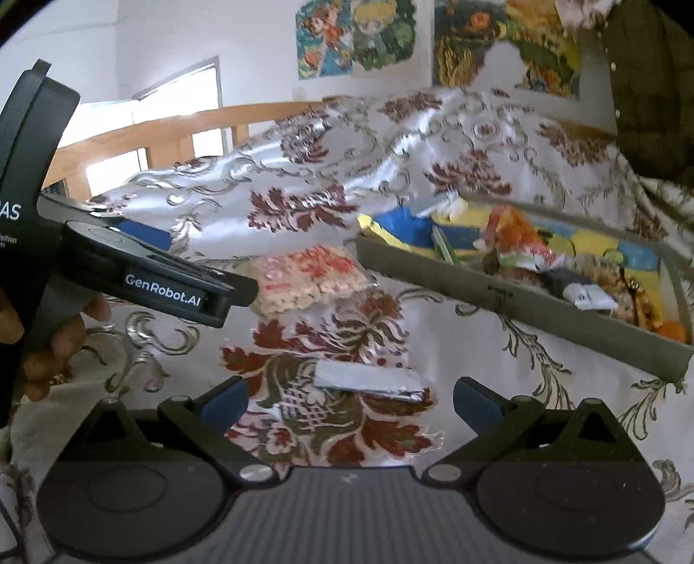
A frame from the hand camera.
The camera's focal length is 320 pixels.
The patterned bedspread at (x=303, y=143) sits 0.612 metres from the camera.
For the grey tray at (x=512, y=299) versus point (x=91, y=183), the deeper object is point (x=91, y=183).
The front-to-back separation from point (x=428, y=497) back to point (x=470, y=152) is 0.499 metres.
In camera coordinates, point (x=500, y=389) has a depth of 0.198 metres.
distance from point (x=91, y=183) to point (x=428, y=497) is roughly 0.659 metres
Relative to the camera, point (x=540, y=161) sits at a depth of 0.504 metres.
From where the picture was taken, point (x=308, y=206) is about 0.457 metres away.
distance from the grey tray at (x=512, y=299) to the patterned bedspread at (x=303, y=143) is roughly 0.550 metres
